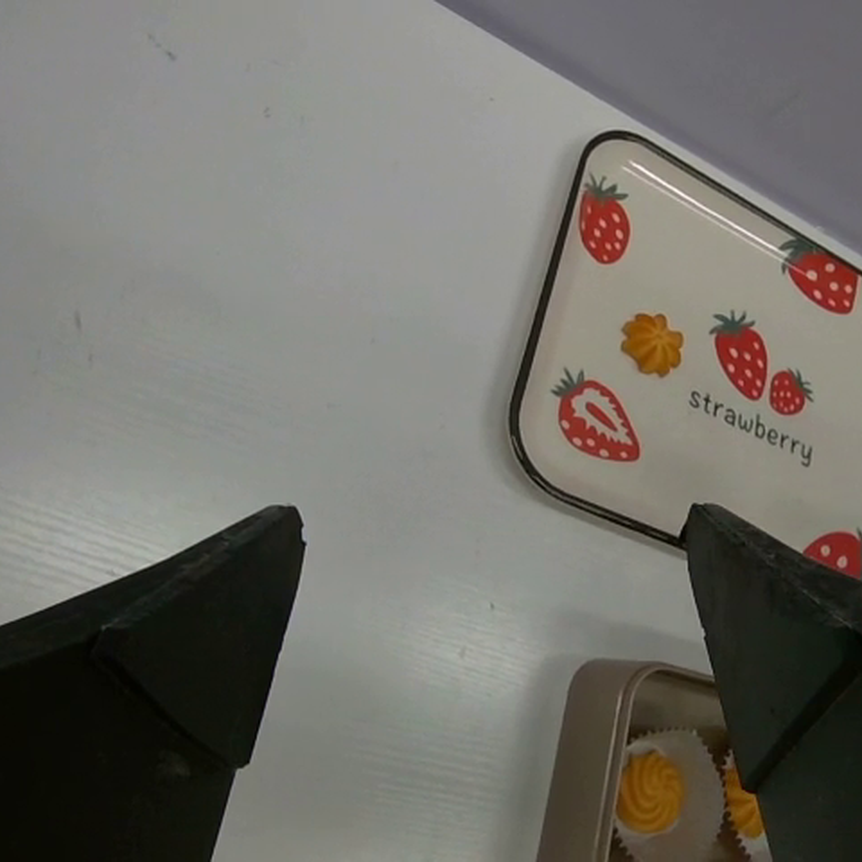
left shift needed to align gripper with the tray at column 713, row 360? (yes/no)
no
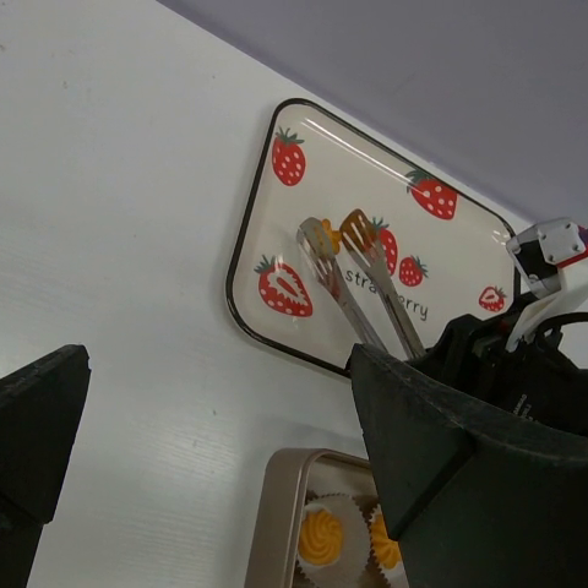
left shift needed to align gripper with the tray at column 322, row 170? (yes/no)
no
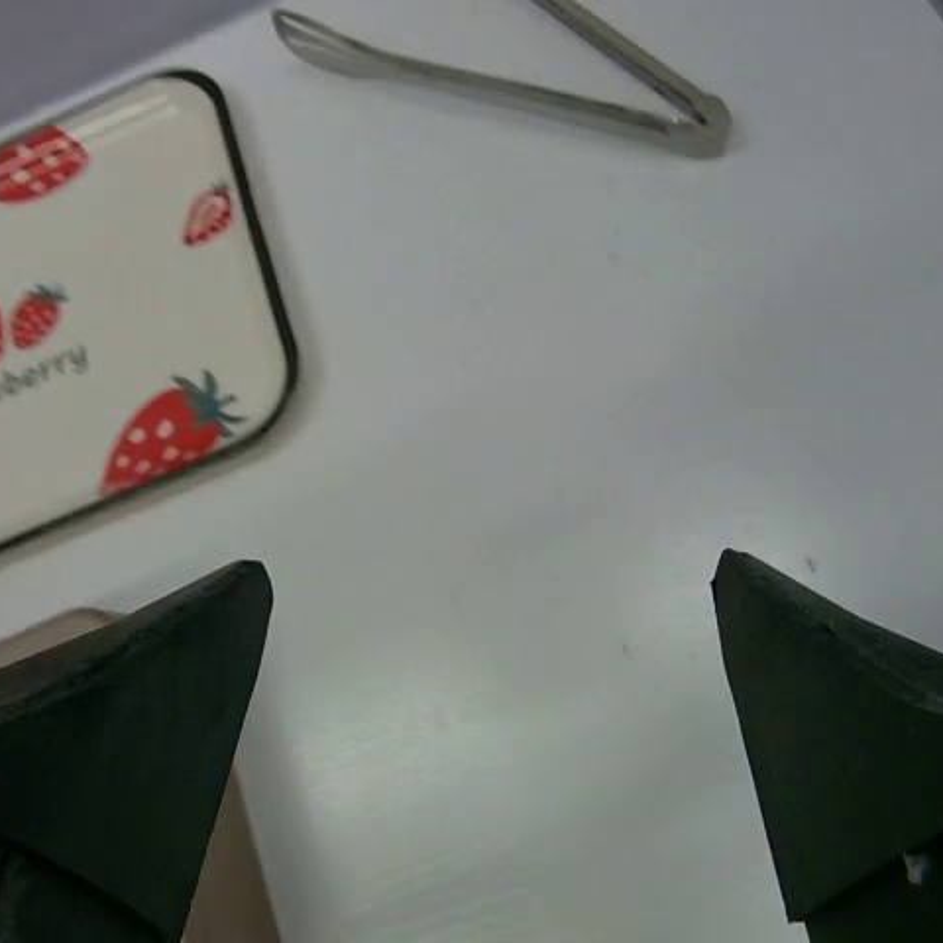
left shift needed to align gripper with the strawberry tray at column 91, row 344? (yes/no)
yes
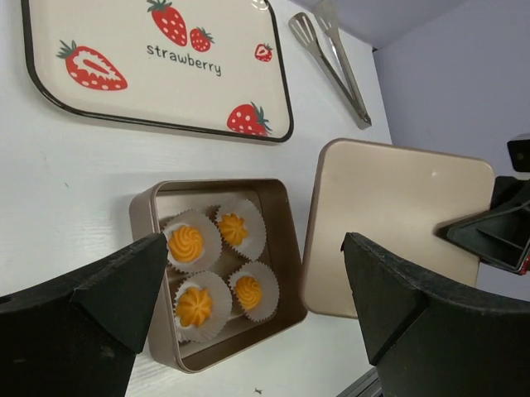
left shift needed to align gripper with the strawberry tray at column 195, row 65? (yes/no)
yes
